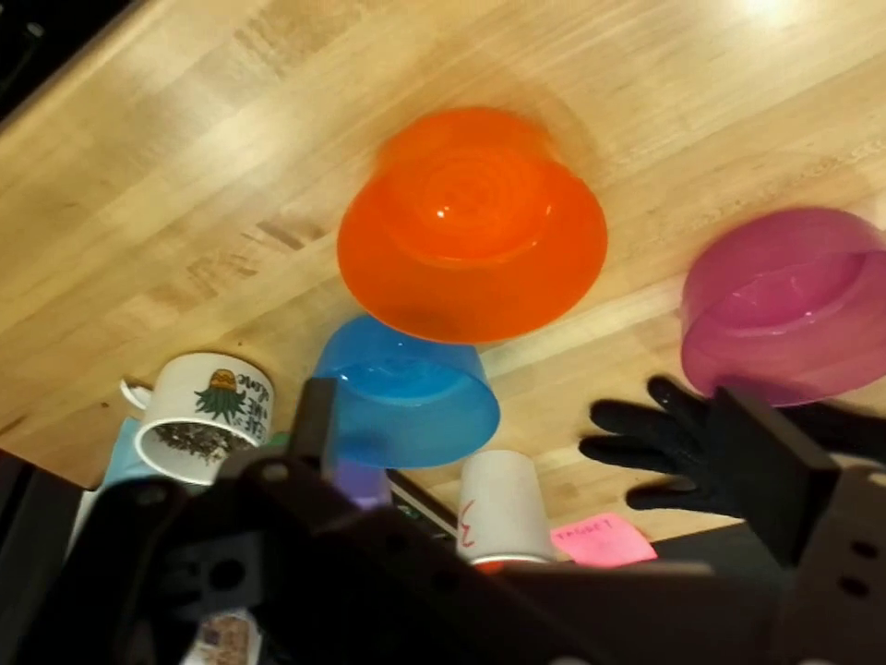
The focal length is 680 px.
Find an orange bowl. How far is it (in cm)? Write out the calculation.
Location: (472, 230)
Opposite edges: (391, 137), (538, 329)
Apparent size = sqrt((538 - 391)^2 + (329 - 137)^2) = 242 px
Real size ≈ 11.6 cm
Distance from the camera = focal length * real size / apparent size = 680 * 11.6 / 242 = 32.6 cm
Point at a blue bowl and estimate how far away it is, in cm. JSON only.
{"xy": [409, 397], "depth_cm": 46.2}
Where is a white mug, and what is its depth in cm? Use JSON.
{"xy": [210, 411], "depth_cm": 40.5}
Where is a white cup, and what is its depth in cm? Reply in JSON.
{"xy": [502, 508], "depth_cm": 47.8}
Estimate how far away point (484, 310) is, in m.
0.346
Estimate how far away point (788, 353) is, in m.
0.388
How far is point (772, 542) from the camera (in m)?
0.132
